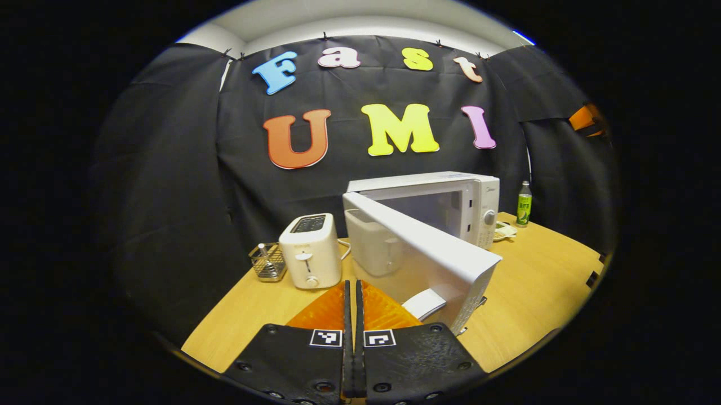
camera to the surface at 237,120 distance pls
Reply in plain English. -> The distance between the lens and the surface at 237,120 is 61.9 cm.
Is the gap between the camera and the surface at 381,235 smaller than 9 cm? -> no
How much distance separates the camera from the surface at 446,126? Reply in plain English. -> The surface at 446,126 appears at a camera distance of 72.8 cm.
